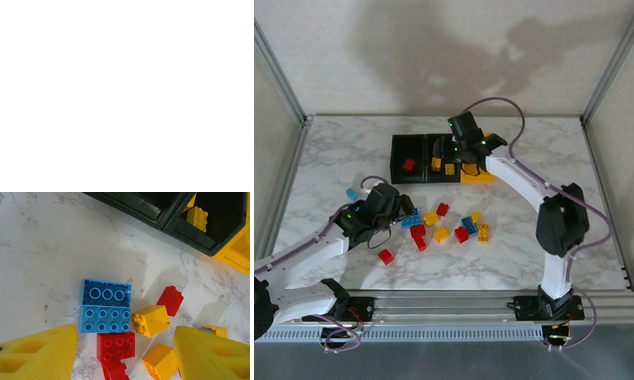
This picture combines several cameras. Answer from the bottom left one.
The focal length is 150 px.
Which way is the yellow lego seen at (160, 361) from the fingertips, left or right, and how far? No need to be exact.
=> right by 5 cm
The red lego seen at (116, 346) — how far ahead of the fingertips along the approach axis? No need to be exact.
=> 6 cm
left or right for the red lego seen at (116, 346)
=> left
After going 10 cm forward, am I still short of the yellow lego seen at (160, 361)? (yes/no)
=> no
